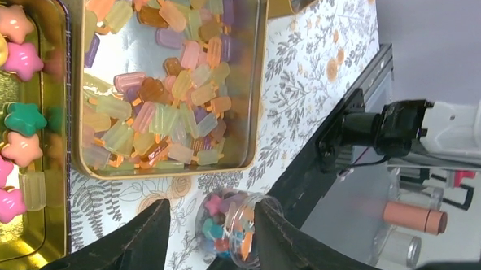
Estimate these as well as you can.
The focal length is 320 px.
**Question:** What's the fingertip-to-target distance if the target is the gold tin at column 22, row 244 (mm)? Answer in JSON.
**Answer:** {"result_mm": 162}

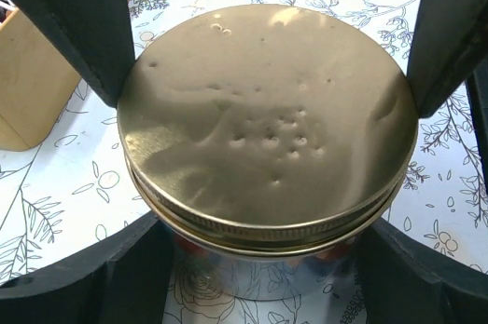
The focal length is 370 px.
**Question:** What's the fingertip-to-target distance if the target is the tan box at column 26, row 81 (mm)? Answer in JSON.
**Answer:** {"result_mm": 119}

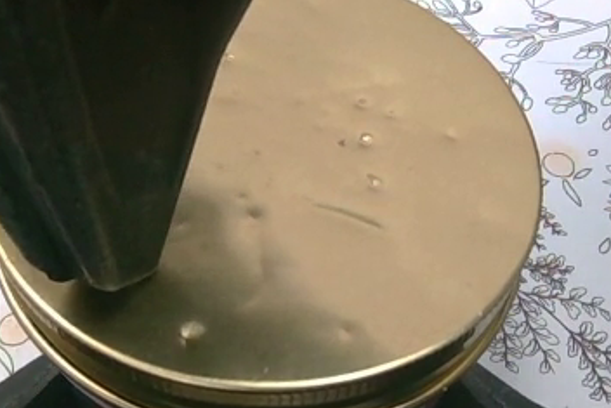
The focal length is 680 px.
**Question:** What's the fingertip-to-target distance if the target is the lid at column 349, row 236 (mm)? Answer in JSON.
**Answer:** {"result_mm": 65}

